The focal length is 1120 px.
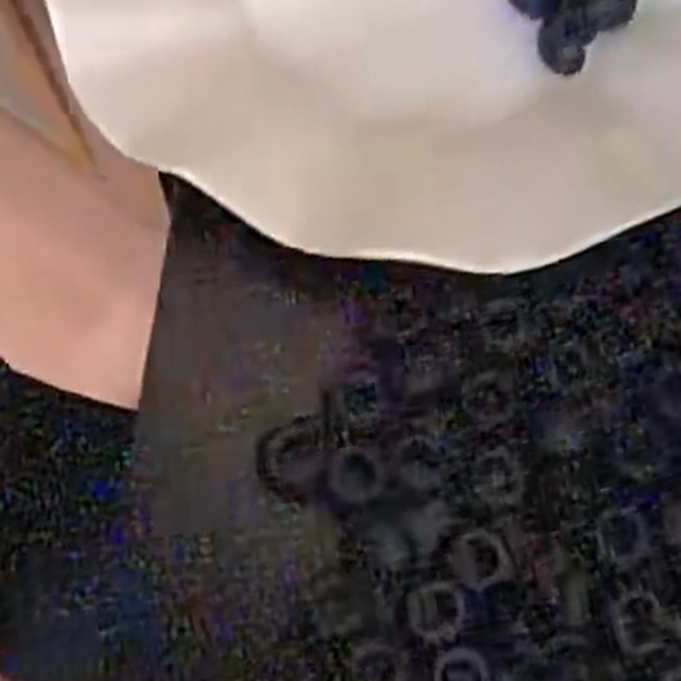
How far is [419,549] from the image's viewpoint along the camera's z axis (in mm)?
231

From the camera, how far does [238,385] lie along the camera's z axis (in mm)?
228

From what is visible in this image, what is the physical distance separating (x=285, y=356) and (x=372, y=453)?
0.03 metres

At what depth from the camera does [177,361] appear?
0.23 metres

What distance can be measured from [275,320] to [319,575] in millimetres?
51

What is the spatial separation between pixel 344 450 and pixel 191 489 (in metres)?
0.03

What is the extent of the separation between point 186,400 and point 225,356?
0.01m

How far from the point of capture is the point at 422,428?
233 millimetres

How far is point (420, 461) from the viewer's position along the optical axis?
0.763ft

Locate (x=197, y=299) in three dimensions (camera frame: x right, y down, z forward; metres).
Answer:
(-0.029, -0.009, 0.227)

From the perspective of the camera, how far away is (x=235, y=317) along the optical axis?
0.749 feet

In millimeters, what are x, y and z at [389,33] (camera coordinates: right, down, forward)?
(12, -74, 262)

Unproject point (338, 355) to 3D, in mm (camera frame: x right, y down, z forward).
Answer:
(-1, 3, 231)

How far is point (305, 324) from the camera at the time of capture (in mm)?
230

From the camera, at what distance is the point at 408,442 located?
0.762ft

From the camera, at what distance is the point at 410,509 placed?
0.759 ft
